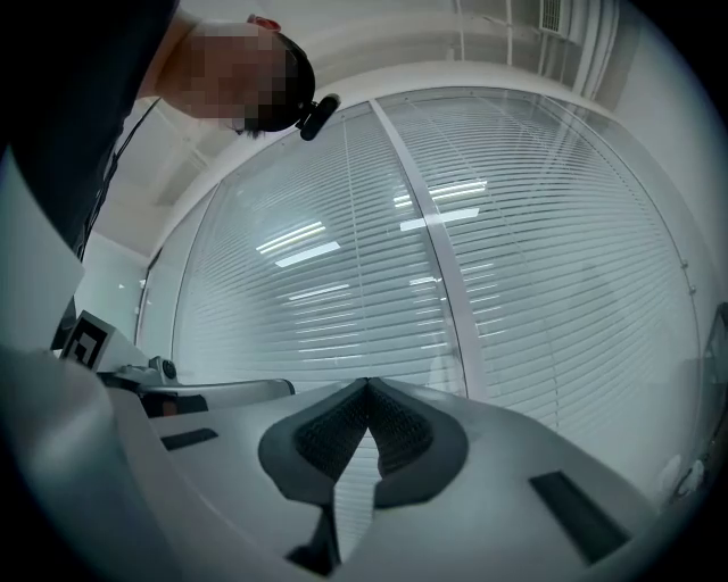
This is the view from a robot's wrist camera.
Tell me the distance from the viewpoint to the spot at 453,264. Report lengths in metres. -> 0.278 metres
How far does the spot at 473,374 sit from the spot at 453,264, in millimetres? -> 183 millimetres
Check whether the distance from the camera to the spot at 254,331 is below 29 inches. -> yes
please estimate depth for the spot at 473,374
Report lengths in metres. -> 0.221 metres
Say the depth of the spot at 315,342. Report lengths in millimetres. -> 320 millimetres
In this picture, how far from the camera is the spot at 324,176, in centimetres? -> 46.4 centimetres
